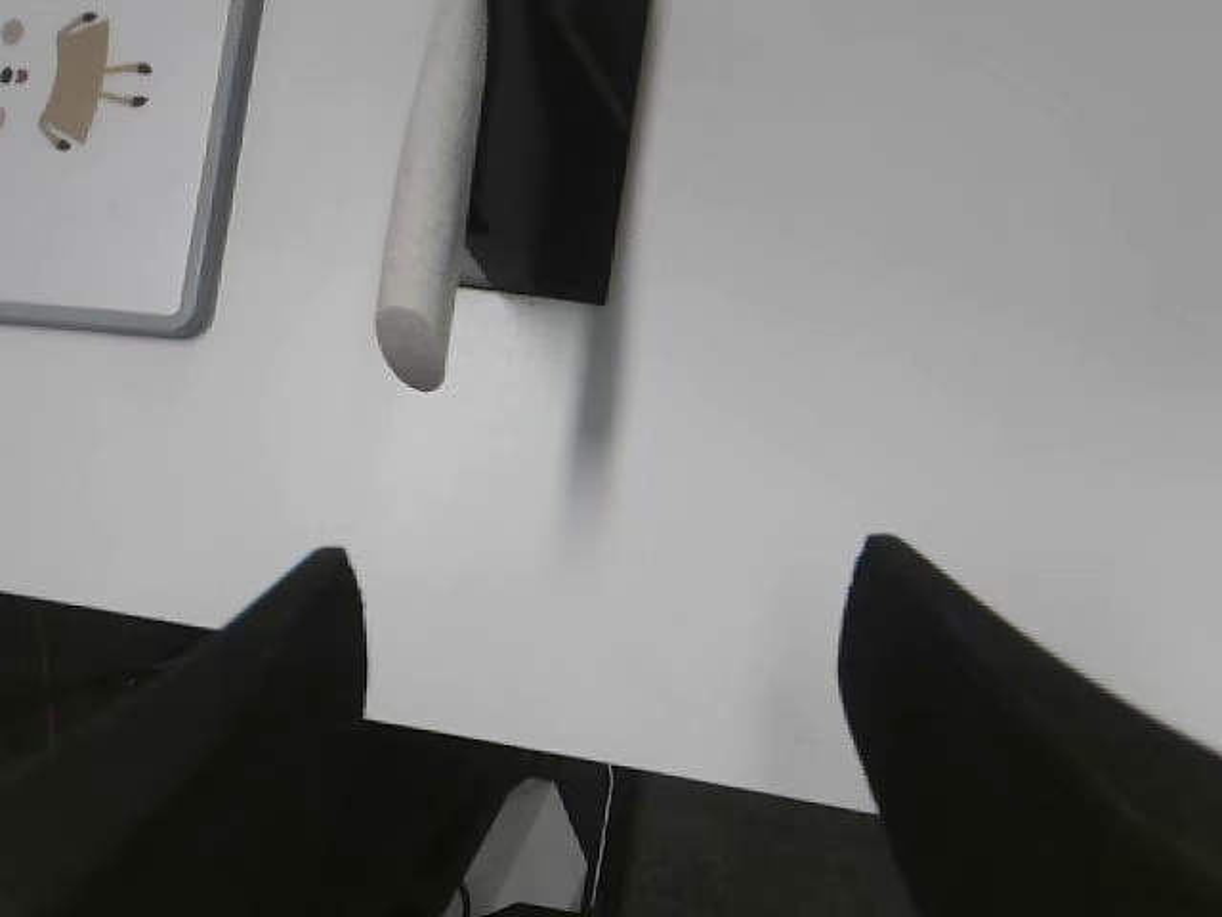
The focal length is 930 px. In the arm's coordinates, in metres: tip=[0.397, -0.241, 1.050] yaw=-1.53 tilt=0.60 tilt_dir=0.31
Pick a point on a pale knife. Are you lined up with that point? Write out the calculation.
Pale knife: at (430, 213)
Where the gripper would land, going straight down: (710, 581)
Gap right in the image ≈ -0.069 m
Gap up in the image ≈ 0.106 m
Image right, in the arm's axes = (cos(yaw), sin(yaw)) = (cos(-1.53), sin(-1.53)) = (0.041, -0.999)
Image up, in the arm's axes = (-sin(yaw), cos(yaw)) = (0.999, 0.041)
Move = gap right × image right + gap up × image up = -0.069 × (0.041, -0.999) + 0.106 × (0.999, 0.041) = (0.103, 0.073) m
Goal = tip + move = (0.397, -0.241) + (0.103, 0.073) = (0.500, -0.168) m
Distance to move = √(0.103² + 0.073²) = 0.126 m
Lined up (within 0.02 m)? 0.126 ≥ 0.02, so no
